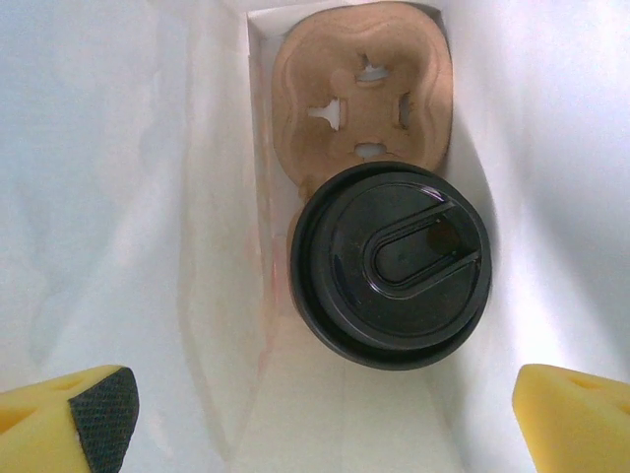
<question>I want to know how far the takeout coffee seen at 389,260 is from the camera. Measure in millimeters.</question>
<answer>154</answer>
<question>Estimate the distance from the camera to the pulp carrier seen at 359,80. Measure in millimeters.</question>
<answer>257</answer>
<question>Now find how far the takeout coffee seen at 389,260 is from the pulp carrier seen at 359,80. Measure in millimeters.</question>
<answer>155</answer>
<question>Is the surface at 17,428 less than 35 mm away from where the picture was taken? True or false?</question>
<answer>False.</answer>
<question>How much distance separates the camera from the surface at 341,67, in millimeters?</question>
<answer>241</answer>
<question>From the surface at 235,164, how far is the surface at 408,364, in millimeters?</question>
<answer>135</answer>
